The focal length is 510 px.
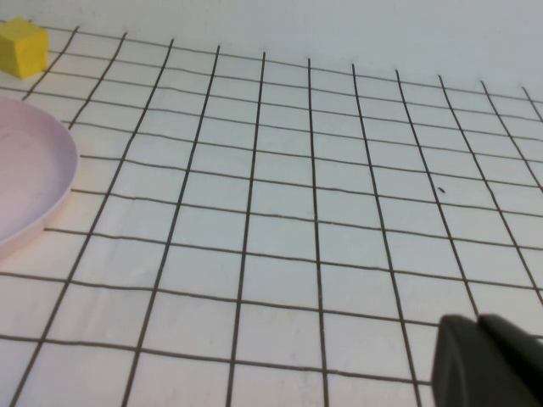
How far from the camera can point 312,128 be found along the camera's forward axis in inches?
19.67

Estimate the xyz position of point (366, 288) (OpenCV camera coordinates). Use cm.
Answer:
(7.2, 5.6, 36.2)

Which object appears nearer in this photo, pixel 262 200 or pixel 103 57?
pixel 262 200

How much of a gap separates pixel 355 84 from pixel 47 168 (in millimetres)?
345

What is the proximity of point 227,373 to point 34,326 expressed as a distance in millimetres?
117

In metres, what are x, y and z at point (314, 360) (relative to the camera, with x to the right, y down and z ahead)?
(0.030, 0.093, 0.316)

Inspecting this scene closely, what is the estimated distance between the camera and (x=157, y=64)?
546 millimetres

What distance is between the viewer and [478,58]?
0.61 meters

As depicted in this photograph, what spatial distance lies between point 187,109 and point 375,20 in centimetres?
24.1

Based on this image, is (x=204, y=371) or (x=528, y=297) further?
(x=528, y=297)

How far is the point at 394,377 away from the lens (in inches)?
12.48

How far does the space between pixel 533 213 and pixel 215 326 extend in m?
0.31

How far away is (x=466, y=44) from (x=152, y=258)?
45.3cm

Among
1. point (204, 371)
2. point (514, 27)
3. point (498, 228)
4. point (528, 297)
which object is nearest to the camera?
point (204, 371)

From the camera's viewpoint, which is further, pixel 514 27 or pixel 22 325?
pixel 514 27

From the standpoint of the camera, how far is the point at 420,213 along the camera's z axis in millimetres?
429

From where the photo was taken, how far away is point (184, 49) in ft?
1.90

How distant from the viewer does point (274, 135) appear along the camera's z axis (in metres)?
0.48

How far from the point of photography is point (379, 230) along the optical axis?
406 millimetres

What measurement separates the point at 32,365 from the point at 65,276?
0.203 feet

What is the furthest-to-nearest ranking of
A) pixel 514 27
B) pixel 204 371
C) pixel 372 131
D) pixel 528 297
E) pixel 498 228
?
pixel 514 27
pixel 372 131
pixel 498 228
pixel 528 297
pixel 204 371

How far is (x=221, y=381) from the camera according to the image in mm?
297

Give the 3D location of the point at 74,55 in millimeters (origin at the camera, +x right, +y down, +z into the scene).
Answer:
(-196, -159, 532)
